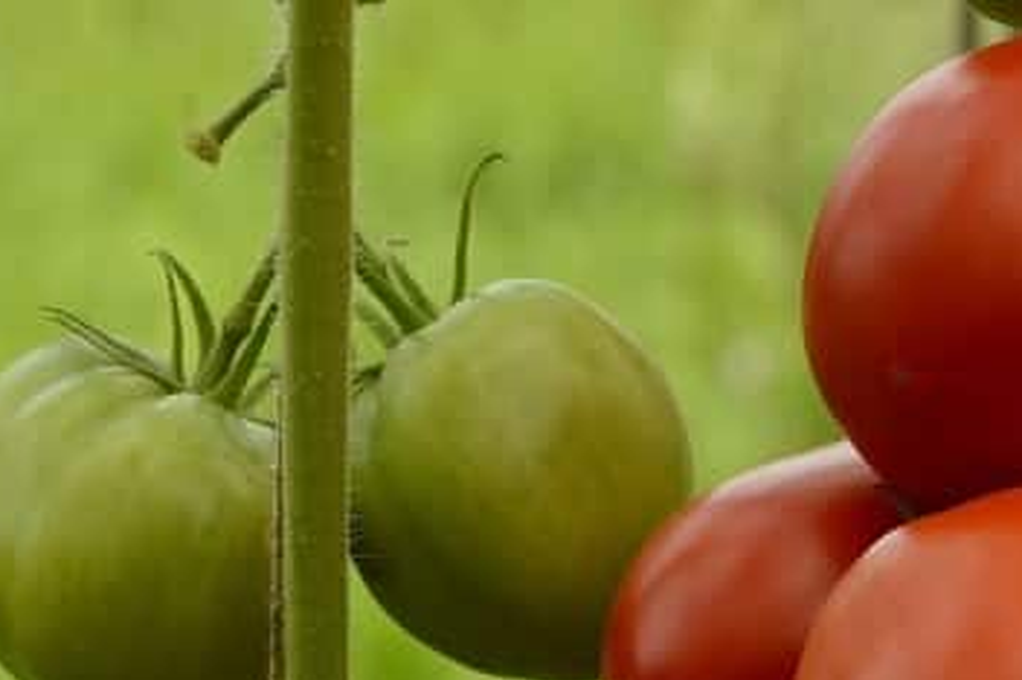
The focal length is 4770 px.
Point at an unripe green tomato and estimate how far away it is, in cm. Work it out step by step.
Location: (512, 478)
Edges: (474, 666), (550, 283)
Span in pixels = √((550 − 474)² + (666 − 283)²) = 390 px
Physical span ≈ 6.7 cm
Depth = focal length × physical span / span in pixels = 4770 × 6.7 / 390 = 81.9 cm
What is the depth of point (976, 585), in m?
0.720
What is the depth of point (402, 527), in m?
0.813
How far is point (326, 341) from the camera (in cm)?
76.0
